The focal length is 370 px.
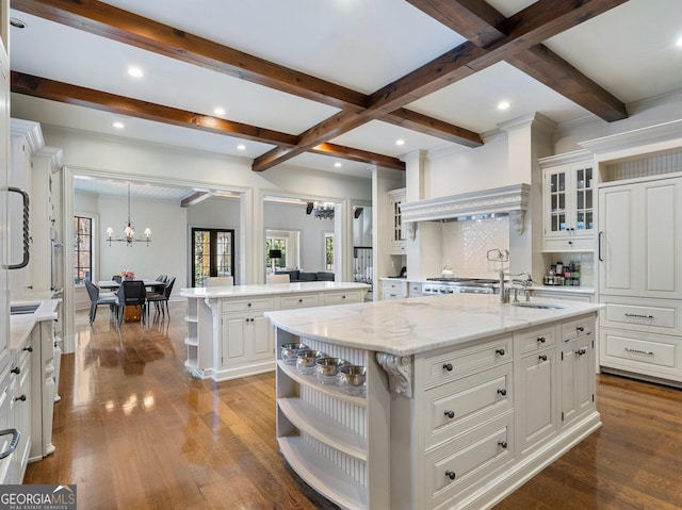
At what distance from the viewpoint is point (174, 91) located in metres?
3.69

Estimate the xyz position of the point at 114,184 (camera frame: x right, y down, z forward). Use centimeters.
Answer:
(-503, -156, 825)

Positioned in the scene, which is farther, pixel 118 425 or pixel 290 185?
pixel 290 185

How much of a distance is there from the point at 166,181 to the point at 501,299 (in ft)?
15.8

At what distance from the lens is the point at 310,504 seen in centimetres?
186

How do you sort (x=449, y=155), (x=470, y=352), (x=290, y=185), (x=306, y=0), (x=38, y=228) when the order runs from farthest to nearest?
(x=290, y=185), (x=449, y=155), (x=38, y=228), (x=306, y=0), (x=470, y=352)

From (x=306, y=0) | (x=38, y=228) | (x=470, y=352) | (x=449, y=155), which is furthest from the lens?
(x=449, y=155)

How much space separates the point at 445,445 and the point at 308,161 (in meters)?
5.44

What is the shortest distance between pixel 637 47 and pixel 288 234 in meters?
10.2

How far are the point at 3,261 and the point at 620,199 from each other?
15.2 ft

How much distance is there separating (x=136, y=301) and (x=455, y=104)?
237 inches

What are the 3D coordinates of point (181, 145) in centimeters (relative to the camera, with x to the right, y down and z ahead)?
(-235, -162, 547)

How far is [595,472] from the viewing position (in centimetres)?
211

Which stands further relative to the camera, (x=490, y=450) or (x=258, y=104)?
(x=258, y=104)

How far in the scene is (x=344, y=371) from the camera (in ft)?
6.20

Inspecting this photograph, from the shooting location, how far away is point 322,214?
384 inches

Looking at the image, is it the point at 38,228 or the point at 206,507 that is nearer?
the point at 206,507

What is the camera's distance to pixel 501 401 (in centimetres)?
195

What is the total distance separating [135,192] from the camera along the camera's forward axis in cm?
901

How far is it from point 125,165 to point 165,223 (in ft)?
17.1

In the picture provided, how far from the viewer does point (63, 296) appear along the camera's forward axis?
4723 millimetres

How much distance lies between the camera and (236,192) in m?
6.17

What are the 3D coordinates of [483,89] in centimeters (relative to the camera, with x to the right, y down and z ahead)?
(142, -164, 370)
